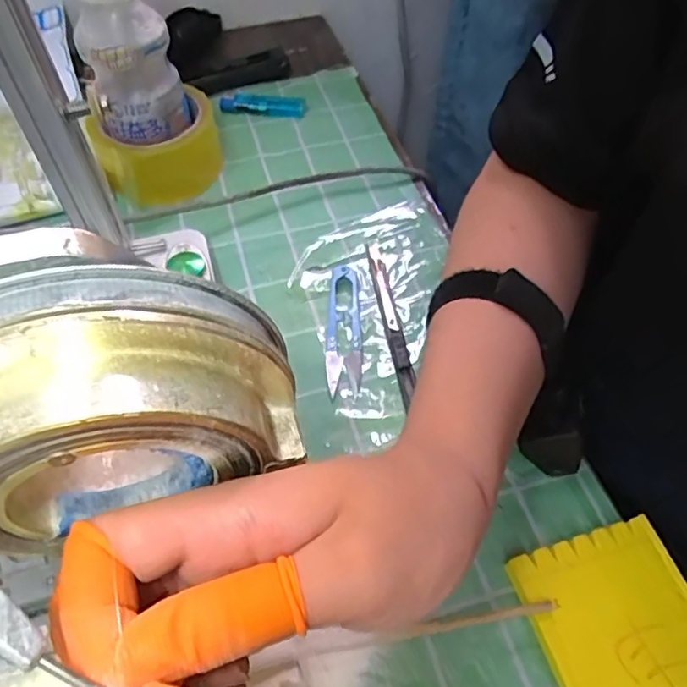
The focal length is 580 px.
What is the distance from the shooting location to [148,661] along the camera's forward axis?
0.14m

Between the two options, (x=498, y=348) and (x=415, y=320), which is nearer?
(x=498, y=348)

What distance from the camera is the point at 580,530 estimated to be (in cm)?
31.5

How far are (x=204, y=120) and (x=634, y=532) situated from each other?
0.41 m

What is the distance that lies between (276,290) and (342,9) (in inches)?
16.12

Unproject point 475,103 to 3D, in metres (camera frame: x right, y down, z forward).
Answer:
(0.156, -0.285, 0.685)

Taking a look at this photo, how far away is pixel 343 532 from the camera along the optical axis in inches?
6.54

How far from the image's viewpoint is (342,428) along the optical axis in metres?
0.35

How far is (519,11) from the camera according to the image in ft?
1.90

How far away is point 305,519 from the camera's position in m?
0.17

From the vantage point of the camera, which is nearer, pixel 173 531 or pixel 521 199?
pixel 173 531

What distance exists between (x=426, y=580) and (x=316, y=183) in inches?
14.28

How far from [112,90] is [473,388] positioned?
33.6cm

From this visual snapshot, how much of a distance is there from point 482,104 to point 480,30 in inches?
3.19

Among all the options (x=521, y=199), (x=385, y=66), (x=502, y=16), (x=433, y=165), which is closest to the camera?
(x=521, y=199)

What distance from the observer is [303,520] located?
0.554ft

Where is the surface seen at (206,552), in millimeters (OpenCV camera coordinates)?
(-39, 61, 167)

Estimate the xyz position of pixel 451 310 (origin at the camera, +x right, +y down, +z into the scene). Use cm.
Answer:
(5.4, -1.7, 29.1)

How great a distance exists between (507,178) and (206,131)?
243 millimetres

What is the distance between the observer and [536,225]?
318 mm

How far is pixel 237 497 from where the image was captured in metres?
0.17

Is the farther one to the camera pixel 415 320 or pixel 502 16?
pixel 502 16

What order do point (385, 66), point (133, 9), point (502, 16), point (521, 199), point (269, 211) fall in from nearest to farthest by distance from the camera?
1. point (521, 199)
2. point (133, 9)
3. point (269, 211)
4. point (502, 16)
5. point (385, 66)
